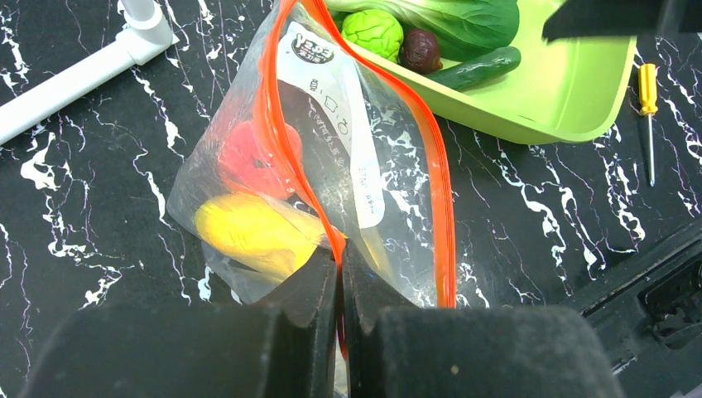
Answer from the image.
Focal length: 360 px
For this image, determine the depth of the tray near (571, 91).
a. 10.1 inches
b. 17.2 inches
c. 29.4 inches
b.
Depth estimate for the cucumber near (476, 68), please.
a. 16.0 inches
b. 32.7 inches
a.
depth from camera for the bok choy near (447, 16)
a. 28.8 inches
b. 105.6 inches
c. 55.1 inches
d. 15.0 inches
d.
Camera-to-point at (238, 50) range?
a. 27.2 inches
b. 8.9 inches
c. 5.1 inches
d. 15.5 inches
d.
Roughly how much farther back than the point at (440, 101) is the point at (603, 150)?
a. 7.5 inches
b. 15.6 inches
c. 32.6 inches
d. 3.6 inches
d.
